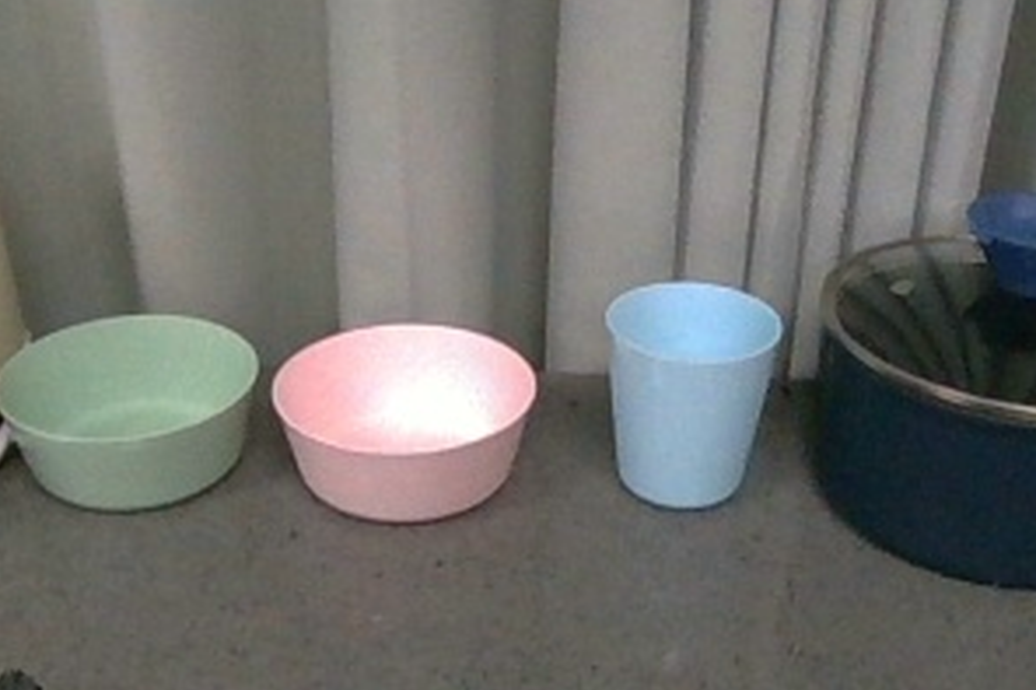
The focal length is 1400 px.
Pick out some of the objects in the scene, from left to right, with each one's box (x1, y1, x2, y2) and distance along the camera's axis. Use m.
pink bowl: [273, 326, 539, 522]; 0.676 m
light blue cup: [606, 280, 784, 508]; 0.652 m

